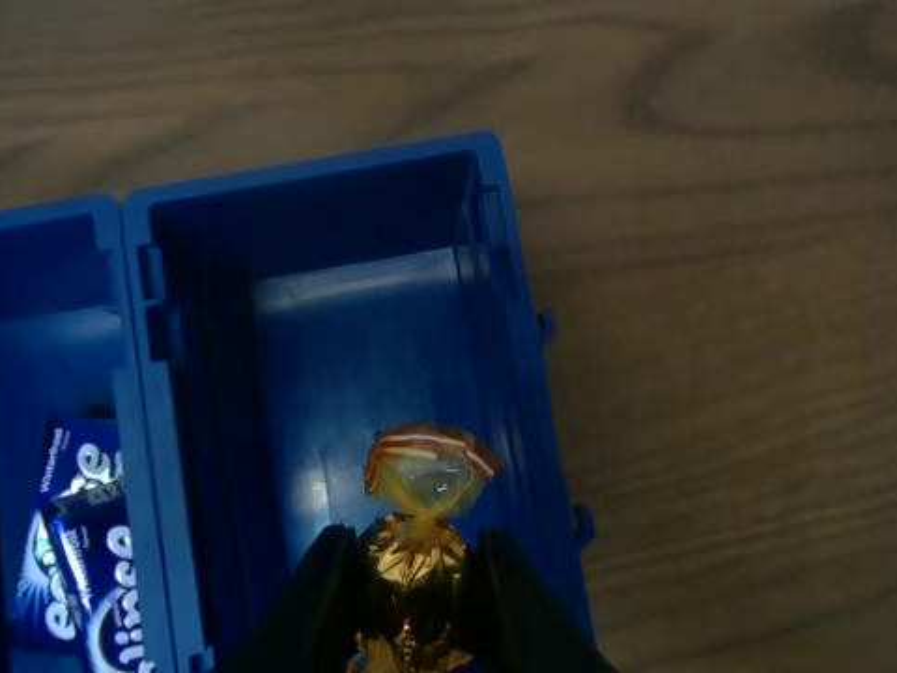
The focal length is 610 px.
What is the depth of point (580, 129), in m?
0.250
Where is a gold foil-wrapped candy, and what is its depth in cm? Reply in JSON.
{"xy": [428, 468], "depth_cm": 8.8}
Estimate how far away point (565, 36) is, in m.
0.255
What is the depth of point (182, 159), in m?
0.243
